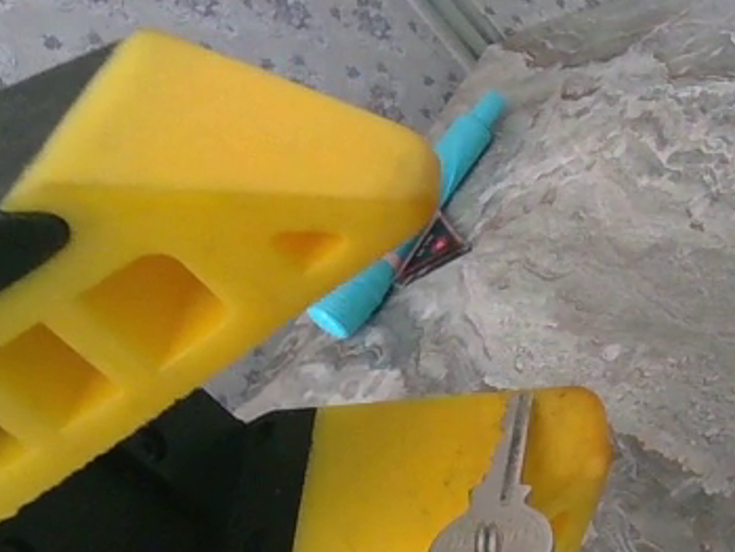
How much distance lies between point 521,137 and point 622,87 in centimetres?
8.7

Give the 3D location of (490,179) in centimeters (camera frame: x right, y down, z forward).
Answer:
(9.1, -7.1, 60.1)

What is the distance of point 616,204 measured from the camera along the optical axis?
46.5 cm

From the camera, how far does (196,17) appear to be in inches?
27.60

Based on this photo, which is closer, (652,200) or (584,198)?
(652,200)

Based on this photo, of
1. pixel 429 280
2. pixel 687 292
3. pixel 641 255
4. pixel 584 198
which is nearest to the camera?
pixel 687 292

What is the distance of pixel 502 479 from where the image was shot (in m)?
0.103

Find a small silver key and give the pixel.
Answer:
(494, 540)

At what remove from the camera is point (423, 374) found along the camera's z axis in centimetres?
49.6

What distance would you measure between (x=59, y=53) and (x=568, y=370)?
1.505ft

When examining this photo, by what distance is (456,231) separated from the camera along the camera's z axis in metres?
0.584

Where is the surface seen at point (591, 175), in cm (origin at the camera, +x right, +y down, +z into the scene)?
(14.1, -6.3, 50.6)

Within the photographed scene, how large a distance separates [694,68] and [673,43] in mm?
49

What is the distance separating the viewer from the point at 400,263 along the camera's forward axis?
58.9cm

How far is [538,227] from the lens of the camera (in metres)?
0.509

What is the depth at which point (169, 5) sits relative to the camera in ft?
2.266

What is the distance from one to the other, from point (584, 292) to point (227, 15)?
428 mm
